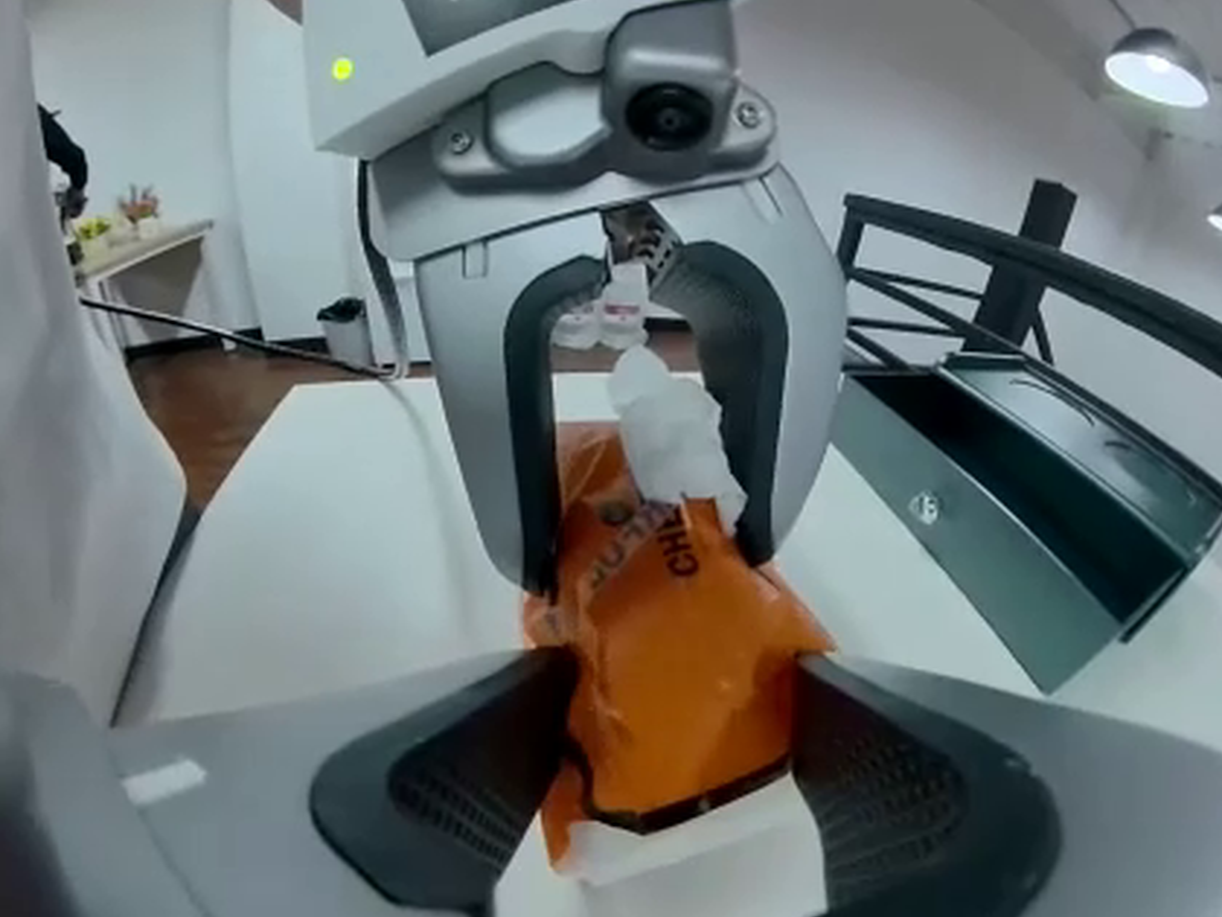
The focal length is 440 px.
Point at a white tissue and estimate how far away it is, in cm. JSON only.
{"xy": [667, 429], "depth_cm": 12.1}
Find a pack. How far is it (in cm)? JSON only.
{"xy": [667, 682], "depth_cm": 9.4}
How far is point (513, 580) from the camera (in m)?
0.127
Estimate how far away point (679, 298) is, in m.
0.133
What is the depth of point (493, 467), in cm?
11.5
